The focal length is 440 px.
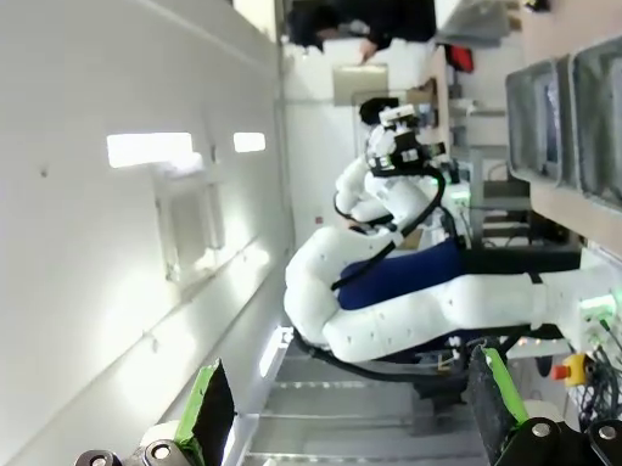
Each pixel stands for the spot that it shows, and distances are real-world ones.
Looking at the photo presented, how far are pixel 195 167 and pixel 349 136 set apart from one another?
2370 mm

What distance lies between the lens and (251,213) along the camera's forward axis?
12.698 ft

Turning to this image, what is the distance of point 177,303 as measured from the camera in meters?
2.609

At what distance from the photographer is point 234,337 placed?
3.305 meters

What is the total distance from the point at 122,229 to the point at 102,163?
0.359 metres

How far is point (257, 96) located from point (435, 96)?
2.346 meters

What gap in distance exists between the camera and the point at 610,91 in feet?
1.747

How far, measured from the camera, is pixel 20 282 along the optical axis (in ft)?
4.869

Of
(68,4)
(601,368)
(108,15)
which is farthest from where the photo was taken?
(108,15)

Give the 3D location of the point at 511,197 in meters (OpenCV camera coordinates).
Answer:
(1.128, -0.206, 2.338)

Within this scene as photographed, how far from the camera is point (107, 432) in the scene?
1.806 metres

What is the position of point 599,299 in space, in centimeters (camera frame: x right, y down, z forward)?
(60.9, 13.8, 79.9)

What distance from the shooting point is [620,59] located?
1.596ft

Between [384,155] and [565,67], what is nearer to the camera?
[565,67]

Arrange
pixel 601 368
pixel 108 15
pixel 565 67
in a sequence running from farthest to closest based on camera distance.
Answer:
pixel 108 15
pixel 601 368
pixel 565 67

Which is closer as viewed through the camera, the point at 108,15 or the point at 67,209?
the point at 67,209

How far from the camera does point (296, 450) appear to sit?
3336mm

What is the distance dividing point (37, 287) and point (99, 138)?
0.855m

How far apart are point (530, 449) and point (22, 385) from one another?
1834 mm

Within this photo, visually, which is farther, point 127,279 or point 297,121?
point 297,121

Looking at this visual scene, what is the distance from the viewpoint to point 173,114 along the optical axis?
9.061 ft

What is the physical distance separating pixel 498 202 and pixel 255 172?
2.352m

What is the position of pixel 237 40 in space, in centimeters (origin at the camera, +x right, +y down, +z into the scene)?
(-68.6, -177.5, 383.4)
